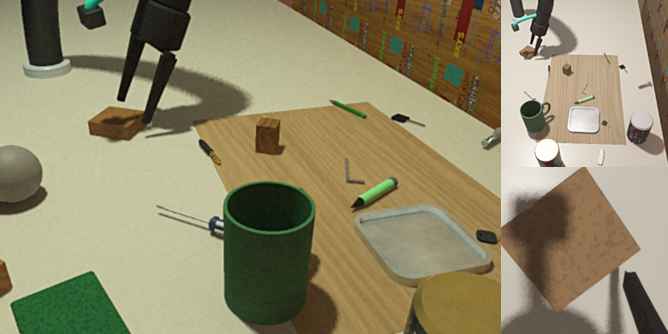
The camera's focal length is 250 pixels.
The depth of the box located at (567,239) is 14.6 cm.
The point at (574,217) lies at roughly 14.4 cm from the camera.
Measured in 3D, the distance from the box located at (567,239) to the point at (648,289) is 8.1 cm.
